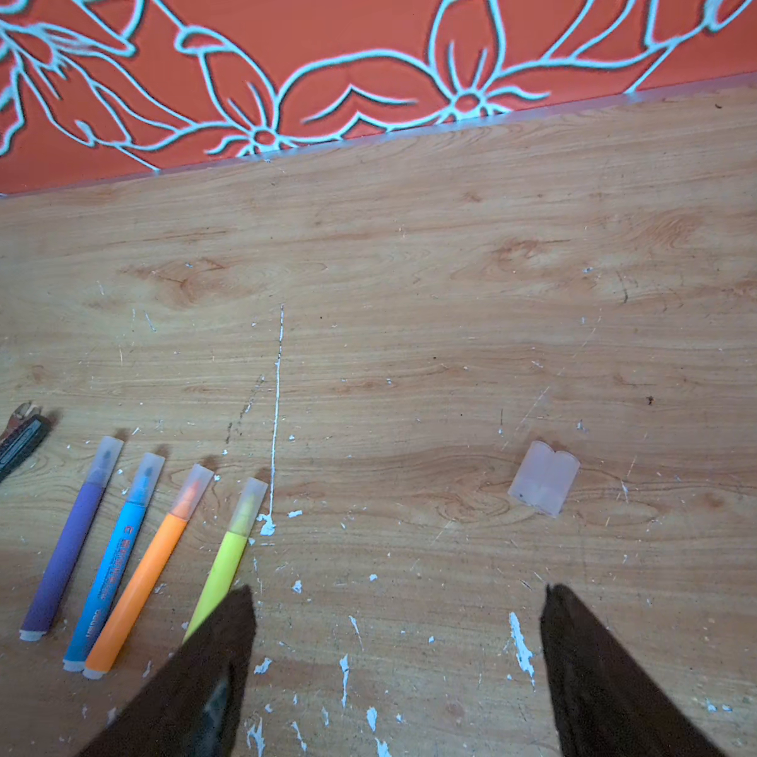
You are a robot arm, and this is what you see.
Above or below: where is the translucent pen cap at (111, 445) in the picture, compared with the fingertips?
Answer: Above
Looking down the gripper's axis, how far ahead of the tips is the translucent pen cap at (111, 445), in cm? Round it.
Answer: Roughly 22 cm
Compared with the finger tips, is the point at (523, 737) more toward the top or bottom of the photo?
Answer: Bottom
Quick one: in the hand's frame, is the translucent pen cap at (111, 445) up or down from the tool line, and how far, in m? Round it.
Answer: Down 0.12 m
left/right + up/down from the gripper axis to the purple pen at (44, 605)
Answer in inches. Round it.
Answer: Left 10 in, then down 7 in
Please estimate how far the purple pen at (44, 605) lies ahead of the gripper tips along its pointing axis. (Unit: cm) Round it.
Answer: Roughly 13 cm
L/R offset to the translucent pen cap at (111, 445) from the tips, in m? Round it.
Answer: Left 0.23 m
